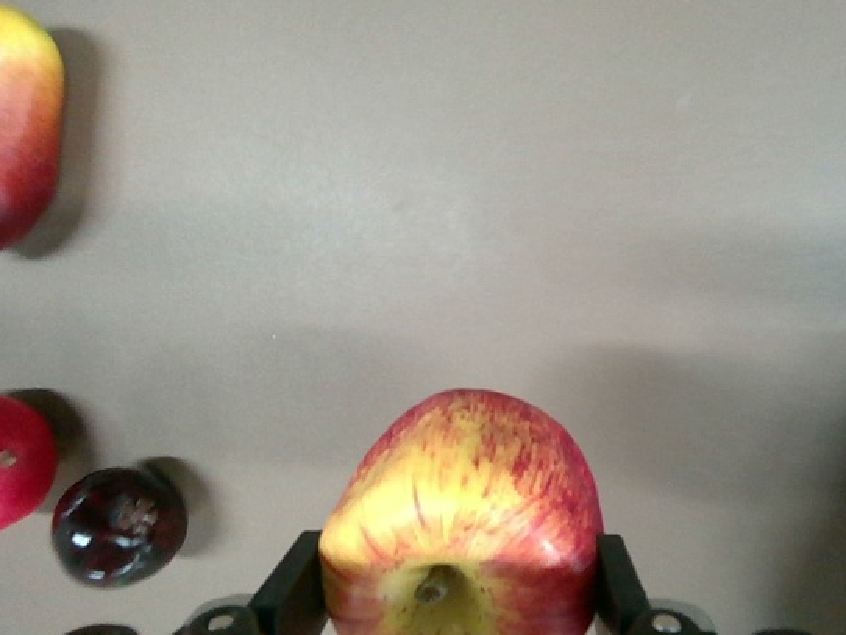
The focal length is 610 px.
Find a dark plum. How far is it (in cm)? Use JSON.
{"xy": [117, 525], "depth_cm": 29.5}
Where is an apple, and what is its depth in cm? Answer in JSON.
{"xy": [461, 549], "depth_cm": 12.9}
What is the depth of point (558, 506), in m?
0.14
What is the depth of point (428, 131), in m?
0.29
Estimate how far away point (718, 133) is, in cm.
27.5
